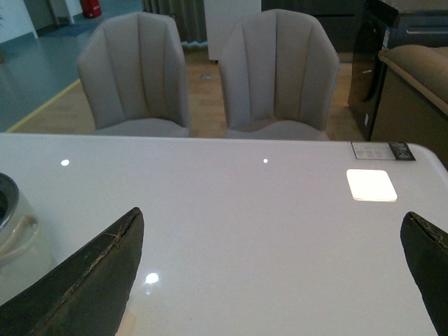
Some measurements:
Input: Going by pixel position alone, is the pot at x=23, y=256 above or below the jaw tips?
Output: below
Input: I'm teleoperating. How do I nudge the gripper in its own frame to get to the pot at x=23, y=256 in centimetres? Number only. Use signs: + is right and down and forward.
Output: [-28.0, 23.0, 18.5]
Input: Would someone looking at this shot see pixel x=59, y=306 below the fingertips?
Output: yes
